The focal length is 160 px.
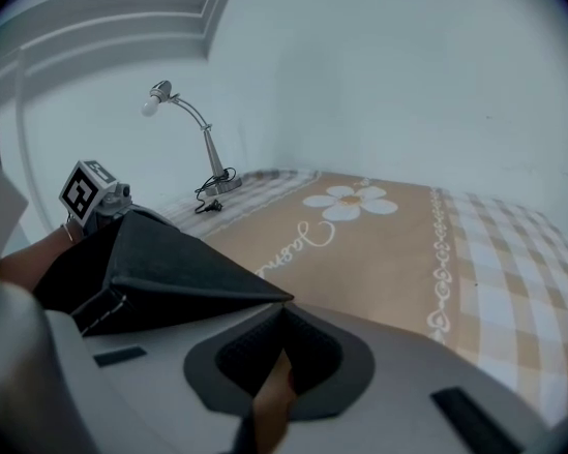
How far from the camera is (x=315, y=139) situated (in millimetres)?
445

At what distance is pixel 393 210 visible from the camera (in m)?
0.223

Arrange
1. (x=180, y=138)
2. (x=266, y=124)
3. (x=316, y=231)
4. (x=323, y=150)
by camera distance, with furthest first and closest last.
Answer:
1. (x=180, y=138)
2. (x=266, y=124)
3. (x=323, y=150)
4. (x=316, y=231)

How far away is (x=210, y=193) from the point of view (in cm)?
54.1

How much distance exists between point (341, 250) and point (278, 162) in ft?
1.685

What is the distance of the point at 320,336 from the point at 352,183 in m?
0.379

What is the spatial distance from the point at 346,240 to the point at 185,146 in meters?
0.816

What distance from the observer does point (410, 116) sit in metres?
0.252

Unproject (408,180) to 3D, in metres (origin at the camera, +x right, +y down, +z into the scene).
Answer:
(0.314, -0.118, 0.324)

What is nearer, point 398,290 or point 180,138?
point 398,290

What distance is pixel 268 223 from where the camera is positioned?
258 mm

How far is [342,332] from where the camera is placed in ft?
0.215

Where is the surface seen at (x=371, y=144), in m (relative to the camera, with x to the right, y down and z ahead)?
(0.230, -0.216, 0.347)

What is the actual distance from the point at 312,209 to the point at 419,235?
0.172 m

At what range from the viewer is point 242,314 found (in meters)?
0.086

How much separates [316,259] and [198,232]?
0.764ft

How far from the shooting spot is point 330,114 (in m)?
0.374

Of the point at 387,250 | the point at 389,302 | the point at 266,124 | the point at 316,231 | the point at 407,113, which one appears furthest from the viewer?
the point at 266,124

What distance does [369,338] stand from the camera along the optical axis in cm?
5.8

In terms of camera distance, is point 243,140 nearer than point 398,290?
No

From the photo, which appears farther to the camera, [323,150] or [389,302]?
[323,150]

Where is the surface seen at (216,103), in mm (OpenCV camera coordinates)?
(-351, -647, 649)

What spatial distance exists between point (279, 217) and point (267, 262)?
0.370 ft
